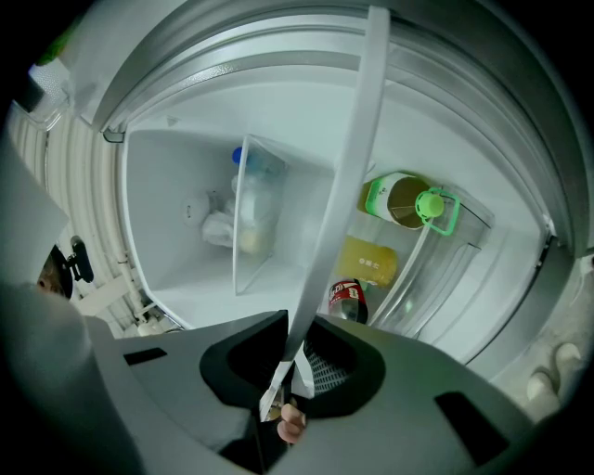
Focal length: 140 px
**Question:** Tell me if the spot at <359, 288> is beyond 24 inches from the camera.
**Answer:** No

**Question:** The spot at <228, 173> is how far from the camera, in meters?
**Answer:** 0.466 meters

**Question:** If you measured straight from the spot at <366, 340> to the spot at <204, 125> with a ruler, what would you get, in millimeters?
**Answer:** 347 millimeters

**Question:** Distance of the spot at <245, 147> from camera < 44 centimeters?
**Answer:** Yes

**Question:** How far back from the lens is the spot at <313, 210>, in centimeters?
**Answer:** 52.5 centimeters

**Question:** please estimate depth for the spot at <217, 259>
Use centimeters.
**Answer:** 50.6 centimeters

